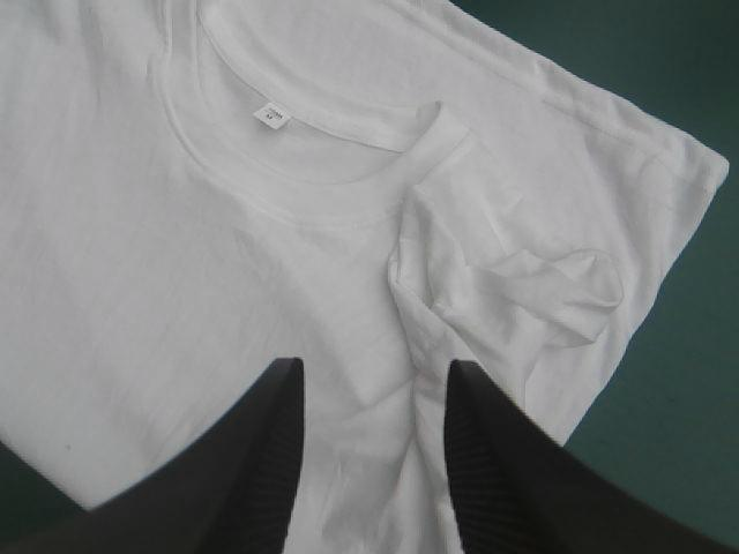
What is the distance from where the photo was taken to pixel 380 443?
277 mm

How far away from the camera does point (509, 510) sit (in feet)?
0.246

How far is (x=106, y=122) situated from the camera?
324 mm

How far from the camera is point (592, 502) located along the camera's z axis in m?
0.071

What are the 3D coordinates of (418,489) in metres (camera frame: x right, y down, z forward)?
(0.024, 0.116, 0.276)

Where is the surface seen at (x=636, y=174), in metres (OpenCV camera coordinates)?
(0.138, -0.039, 0.296)

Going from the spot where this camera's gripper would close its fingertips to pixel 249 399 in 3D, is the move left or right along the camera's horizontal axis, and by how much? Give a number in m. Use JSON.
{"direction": "left", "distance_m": 0.022}

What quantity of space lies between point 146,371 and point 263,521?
0.772ft

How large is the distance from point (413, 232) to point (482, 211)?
36 mm

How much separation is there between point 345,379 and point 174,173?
146mm

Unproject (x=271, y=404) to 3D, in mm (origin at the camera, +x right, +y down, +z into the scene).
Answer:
(-16, 26, 96)

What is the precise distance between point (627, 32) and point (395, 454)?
253 millimetres

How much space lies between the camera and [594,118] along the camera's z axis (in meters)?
0.303

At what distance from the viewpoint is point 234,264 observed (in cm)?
30.4

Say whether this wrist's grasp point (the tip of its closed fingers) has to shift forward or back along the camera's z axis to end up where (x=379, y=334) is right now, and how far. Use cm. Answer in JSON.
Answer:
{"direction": "forward", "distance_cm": 16.6}

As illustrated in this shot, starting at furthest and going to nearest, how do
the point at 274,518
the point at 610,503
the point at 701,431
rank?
1. the point at 701,431
2. the point at 274,518
3. the point at 610,503

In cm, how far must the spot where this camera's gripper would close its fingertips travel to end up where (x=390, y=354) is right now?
16.5

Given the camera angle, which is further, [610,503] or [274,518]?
[274,518]

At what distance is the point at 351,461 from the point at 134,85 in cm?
23.7

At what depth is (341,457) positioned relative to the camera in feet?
0.911

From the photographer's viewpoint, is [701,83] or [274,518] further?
[701,83]

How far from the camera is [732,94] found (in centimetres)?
30.1

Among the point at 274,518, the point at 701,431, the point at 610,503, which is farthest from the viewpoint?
the point at 701,431

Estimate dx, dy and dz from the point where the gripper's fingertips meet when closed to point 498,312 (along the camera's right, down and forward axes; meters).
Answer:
(0.061, -0.002, 0.154)

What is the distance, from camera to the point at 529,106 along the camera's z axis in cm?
30.6

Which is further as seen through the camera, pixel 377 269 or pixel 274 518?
pixel 377 269

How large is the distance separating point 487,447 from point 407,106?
24.9 centimetres
